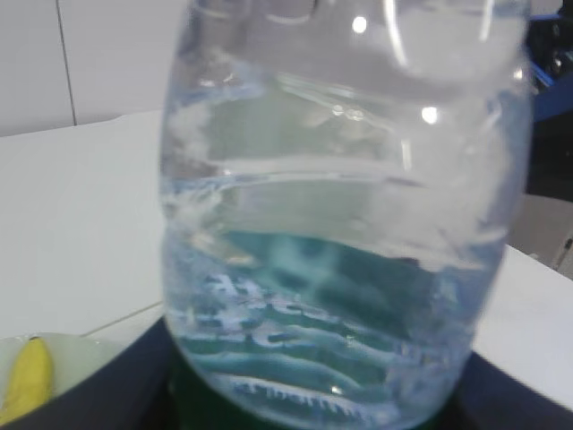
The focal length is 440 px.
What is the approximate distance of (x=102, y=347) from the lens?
0.46 m

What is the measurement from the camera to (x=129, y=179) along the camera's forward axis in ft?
2.71

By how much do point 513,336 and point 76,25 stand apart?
0.95 meters

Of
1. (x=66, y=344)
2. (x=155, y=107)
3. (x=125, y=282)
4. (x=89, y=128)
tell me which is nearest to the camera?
(x=66, y=344)

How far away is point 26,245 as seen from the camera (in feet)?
2.11

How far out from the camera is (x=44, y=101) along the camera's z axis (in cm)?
92.2

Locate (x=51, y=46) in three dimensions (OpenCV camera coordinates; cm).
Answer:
(-46.6, -30.5, 87.8)

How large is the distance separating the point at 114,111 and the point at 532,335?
0.94m

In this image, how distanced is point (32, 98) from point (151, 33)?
28.5 centimetres

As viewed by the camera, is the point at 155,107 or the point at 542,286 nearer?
the point at 542,286

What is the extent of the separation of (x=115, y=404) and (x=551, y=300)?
76.5cm

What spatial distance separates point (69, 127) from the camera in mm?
968

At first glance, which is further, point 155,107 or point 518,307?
point 155,107

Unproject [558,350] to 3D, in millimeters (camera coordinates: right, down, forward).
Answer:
(365, 202, 598)

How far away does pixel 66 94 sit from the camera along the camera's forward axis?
3.095 feet

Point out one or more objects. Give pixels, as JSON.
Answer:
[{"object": "water bottle", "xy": [340, 225]}]

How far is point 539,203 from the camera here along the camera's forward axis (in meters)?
1.72

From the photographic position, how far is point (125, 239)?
2.238 feet
